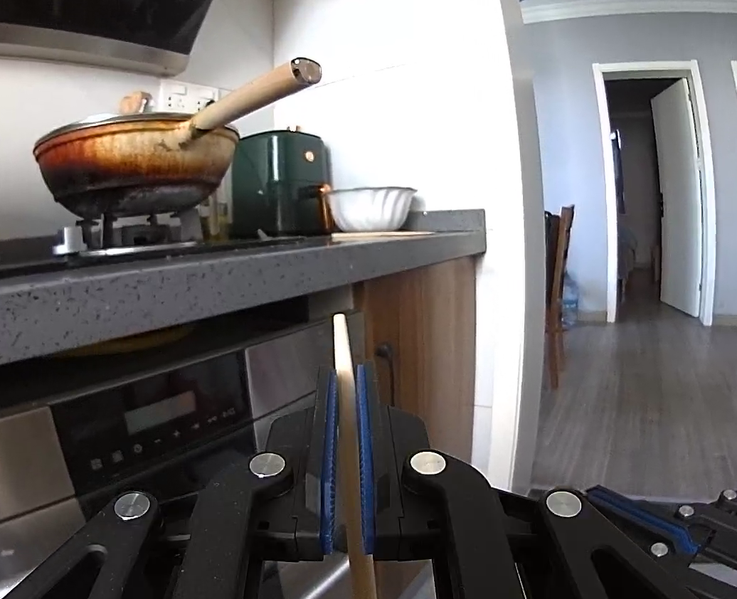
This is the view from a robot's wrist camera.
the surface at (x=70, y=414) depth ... 0.25 m
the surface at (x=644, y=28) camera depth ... 2.47 m
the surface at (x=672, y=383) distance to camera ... 1.81 m
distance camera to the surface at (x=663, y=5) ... 2.32 m
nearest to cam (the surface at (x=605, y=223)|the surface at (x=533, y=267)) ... the surface at (x=533, y=267)
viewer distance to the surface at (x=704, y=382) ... 1.74 m
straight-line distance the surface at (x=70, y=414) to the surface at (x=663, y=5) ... 4.11 m
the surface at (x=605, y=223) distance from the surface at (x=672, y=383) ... 1.57 m
